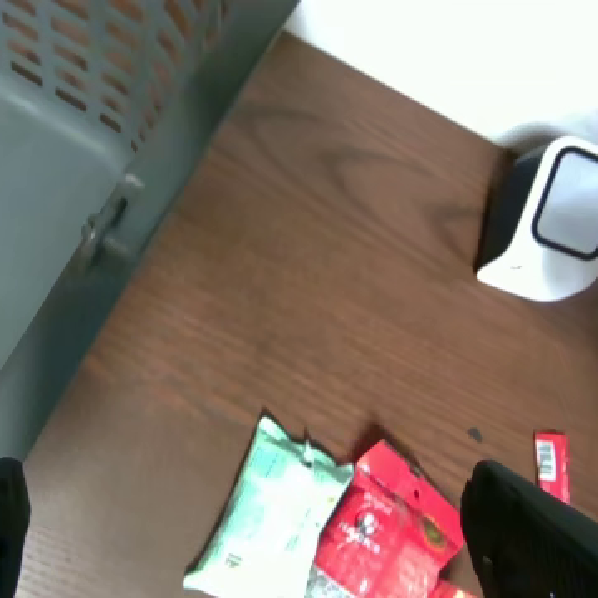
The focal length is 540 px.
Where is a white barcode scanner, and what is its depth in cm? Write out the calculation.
Position in the image: (557, 208)
Edge pixels: (522, 296), (583, 139)
Span in the image = √((583 − 522)² + (296 − 139)²) = 168 px
Physical span ≈ 14.1 cm
Distance = focal length × physical span / span in the image = 540 × 14.1 / 168 = 45.3 cm
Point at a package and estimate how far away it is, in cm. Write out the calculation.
Position in the image: (291, 487)
Edge pixels: (228, 503), (316, 545)
Span in the image = √((316 − 228)² + (545 − 503)²) = 98 px
Physical span ≈ 7.1 cm
Distance = focal length × physical span / span in the image = 540 × 7.1 / 98 = 39.1 cm
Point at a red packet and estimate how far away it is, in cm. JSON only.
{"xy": [553, 446], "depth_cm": 48.4}
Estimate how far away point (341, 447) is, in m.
0.440
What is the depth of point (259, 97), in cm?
48.1
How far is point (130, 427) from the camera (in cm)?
40.5
